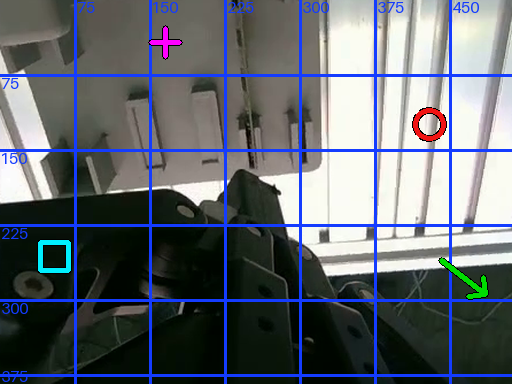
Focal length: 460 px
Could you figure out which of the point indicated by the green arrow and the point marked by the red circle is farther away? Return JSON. {"value": "point indicated by the green arrow"}
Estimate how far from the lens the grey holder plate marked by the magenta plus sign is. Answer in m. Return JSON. {"value_m": 0.308}
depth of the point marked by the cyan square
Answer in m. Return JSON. {"value_m": 0.079}
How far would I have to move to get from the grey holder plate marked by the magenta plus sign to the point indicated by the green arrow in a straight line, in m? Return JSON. {"value_m": 1.466}
